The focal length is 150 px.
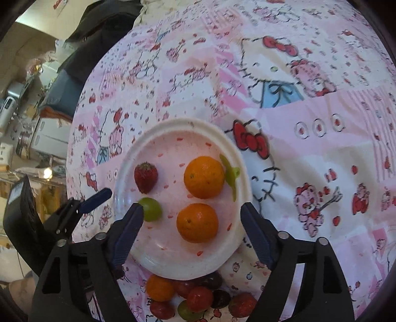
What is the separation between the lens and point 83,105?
33.8 centimetres

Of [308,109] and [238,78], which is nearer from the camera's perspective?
[308,109]

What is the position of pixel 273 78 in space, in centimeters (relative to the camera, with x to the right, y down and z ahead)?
(9.6, -10.1, 13.9)

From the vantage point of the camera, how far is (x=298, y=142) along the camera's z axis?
0.117 meters

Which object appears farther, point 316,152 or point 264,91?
point 264,91

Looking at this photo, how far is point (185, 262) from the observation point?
0.501 feet

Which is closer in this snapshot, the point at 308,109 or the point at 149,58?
the point at 308,109

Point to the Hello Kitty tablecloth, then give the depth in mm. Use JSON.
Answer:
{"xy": [321, 148], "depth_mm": 103}

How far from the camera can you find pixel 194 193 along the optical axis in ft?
0.505

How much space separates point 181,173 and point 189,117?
2.78 inches

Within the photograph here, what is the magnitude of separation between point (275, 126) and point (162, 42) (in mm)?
349

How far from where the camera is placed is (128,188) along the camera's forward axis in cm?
22.4

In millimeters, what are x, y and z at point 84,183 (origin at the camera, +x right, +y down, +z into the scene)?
(-253, 44, 293)

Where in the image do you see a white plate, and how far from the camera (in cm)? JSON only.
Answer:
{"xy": [139, 146], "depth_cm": 21.8}

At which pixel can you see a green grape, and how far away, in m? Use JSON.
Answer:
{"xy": [152, 209], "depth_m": 0.182}

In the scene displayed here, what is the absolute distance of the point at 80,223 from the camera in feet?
0.930

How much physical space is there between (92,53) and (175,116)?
0.668m

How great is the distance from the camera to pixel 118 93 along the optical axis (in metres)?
0.311

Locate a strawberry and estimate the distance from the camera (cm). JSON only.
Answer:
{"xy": [145, 176], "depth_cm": 19.5}

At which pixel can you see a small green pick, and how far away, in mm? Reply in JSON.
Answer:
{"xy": [231, 176], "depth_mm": 149}

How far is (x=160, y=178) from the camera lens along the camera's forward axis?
211mm

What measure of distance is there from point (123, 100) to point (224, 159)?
10.57 inches
